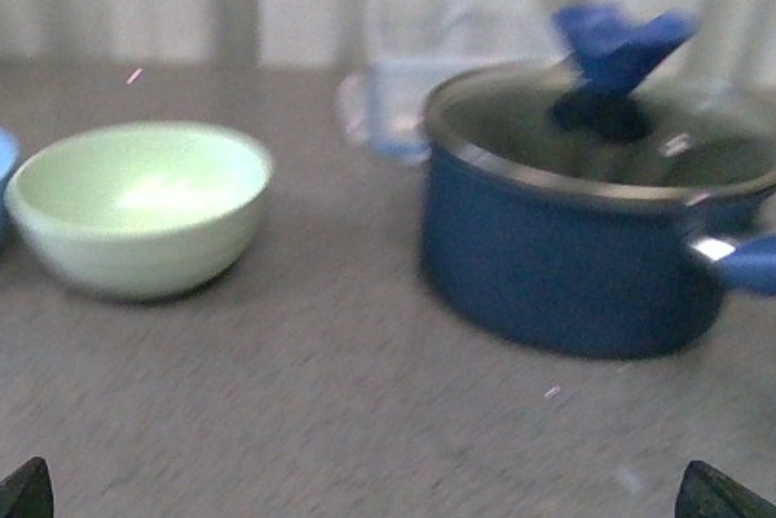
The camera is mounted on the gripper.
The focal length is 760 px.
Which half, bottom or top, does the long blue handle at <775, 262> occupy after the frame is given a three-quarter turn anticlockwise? bottom
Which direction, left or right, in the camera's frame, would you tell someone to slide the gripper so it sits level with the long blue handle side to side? right
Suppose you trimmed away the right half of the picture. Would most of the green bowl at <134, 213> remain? yes
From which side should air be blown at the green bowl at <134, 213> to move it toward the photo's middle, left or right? left
